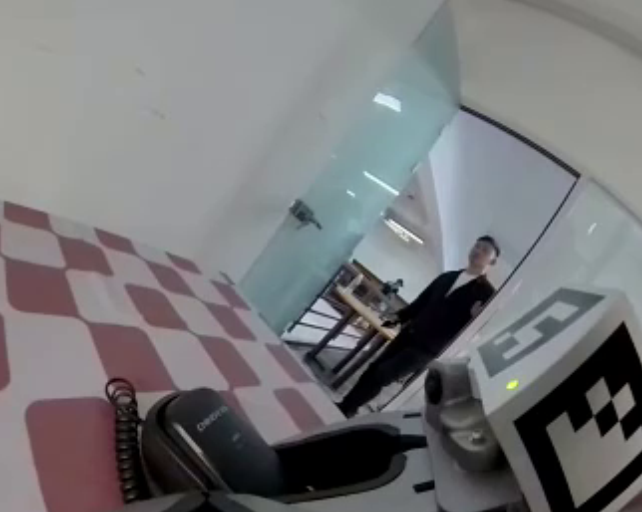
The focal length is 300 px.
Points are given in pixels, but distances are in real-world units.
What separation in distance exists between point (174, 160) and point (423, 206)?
348.0cm

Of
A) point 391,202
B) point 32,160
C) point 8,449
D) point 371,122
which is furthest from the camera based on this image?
point 391,202

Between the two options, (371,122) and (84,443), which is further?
(371,122)

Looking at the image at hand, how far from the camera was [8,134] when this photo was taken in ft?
1.740

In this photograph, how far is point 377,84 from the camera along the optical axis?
1497mm

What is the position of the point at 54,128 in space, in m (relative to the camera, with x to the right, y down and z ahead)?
(-0.678, -0.418, 0.633)

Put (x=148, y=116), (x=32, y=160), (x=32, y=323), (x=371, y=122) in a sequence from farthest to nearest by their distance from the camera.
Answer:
(x=371, y=122), (x=148, y=116), (x=32, y=160), (x=32, y=323)

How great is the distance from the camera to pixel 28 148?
0.590 metres

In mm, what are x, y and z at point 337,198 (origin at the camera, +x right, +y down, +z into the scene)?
(94, -307, 1723)

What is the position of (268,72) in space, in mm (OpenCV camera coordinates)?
(-148, -684, 1105)

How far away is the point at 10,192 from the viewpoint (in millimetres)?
582

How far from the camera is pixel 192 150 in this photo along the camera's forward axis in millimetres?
1029

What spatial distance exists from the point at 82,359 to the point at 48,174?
847 millimetres

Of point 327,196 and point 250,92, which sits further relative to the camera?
point 327,196

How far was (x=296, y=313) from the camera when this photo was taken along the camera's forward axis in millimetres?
2135

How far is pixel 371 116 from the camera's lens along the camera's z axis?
1.578m

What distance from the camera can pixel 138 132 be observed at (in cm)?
84.6

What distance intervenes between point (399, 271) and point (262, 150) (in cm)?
367.1

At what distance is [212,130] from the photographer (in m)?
1.052

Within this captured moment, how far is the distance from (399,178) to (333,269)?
73.6 cm

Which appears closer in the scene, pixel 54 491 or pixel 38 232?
pixel 54 491

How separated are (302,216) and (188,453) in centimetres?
145.0

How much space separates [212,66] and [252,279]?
3.183 feet
